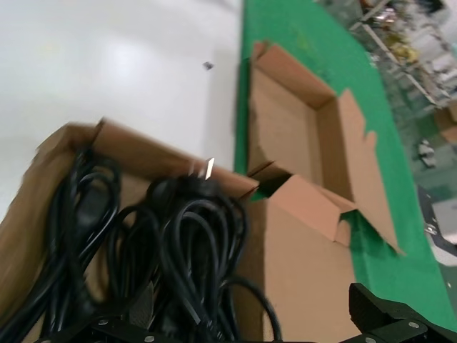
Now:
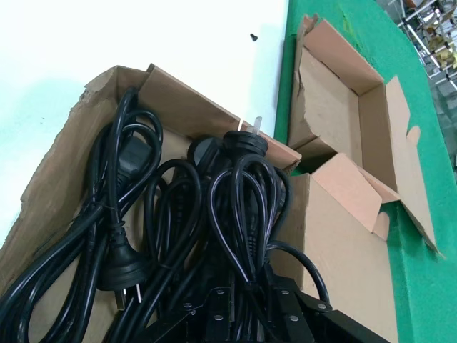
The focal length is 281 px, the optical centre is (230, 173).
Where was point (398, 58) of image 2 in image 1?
[352, 66]
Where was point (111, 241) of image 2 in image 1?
[74, 298]
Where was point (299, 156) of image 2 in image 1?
[256, 183]
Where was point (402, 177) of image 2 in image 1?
[359, 185]
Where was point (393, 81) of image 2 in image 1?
[346, 93]
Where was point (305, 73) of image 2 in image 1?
[260, 96]
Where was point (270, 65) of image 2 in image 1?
[226, 91]
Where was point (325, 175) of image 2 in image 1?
[283, 197]
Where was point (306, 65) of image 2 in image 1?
[261, 87]
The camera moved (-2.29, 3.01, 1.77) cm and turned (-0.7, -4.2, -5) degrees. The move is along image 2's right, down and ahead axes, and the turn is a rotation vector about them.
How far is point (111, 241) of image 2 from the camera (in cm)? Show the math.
Same point in image 1: (74, 298)
Lens distortion: small
Corrected for the turn = (74, 298) rotated by (0.7, 4.2, 5) degrees = (91, 277)
Disparity in y = 277 - 241 = 36 px
Pixels from centre = 277 - 173 = 104 px
Depth = (focal length * move down - pixels from centre * move ahead) / disparity = (281 * 3.01 - 104 * 1.77) / 36 = (845.81 - 184.08) / 36 = 661.73 / 36 = 18.4 cm
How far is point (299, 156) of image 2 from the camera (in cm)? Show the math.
Same point in image 1: (256, 183)
Lens distortion: small
Corrected for the turn = (256, 183) rotated by (0.7, 4.2, 5) degrees = (276, 183)
Disparity in y = 183 - 156 = 27 px
Pixels from centre = 183 - 173 = 10 px
Depth = (focal length * move down - pixels from centre * move ahead) / disparity = (281 * 3.01 - 10 * 1.77) / 27 = (845.81 - 17.7) / 27 = 828.11 / 27 = 30.7 cm
